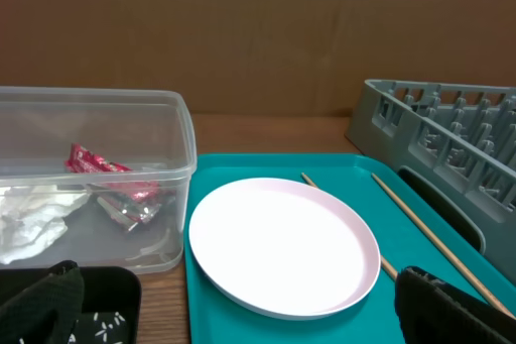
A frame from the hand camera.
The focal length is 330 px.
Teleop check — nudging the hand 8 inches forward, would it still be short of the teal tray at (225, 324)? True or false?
False
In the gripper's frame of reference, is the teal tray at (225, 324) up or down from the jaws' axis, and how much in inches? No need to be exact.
down: 6
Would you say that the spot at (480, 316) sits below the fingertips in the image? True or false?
True
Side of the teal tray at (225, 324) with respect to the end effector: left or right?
left
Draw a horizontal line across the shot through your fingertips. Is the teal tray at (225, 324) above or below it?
Below
